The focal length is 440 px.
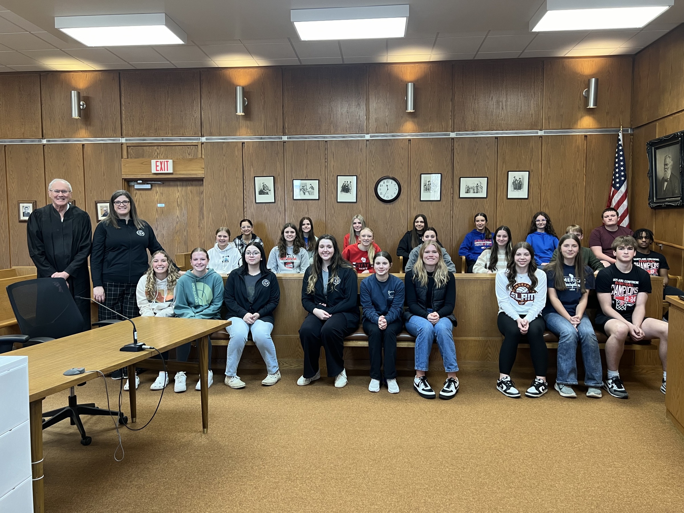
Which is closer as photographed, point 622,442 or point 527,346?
point 622,442

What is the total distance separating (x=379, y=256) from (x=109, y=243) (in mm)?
2606

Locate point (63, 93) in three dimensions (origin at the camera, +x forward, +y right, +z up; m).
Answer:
(7.37, -4.66, 2.73)

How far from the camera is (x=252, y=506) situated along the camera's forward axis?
89.9 inches

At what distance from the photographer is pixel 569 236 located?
4109 millimetres

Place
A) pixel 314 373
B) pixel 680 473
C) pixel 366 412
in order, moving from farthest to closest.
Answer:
pixel 314 373
pixel 366 412
pixel 680 473

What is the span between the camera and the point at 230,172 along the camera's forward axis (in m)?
7.35

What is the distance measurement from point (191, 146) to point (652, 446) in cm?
706

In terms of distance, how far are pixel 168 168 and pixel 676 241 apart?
7431mm

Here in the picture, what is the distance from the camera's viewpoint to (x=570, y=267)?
13.7ft

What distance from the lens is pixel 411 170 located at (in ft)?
23.4

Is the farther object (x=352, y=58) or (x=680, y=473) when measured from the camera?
(x=352, y=58)

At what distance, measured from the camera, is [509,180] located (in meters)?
6.98

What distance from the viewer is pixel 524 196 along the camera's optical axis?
6.98 meters

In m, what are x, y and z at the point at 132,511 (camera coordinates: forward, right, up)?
(2.26, -1.07, -1.31)

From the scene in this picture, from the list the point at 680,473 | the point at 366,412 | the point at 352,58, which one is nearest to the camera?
the point at 680,473

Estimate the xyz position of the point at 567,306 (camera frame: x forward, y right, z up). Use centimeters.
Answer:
(413, 211, -47)

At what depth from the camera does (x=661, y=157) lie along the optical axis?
579cm

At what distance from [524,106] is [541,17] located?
2.02m

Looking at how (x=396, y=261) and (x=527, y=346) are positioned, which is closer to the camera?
(x=527, y=346)

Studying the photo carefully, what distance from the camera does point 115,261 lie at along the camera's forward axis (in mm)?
4285

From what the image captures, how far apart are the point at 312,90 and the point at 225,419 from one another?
5.46 m

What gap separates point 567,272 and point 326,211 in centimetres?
405
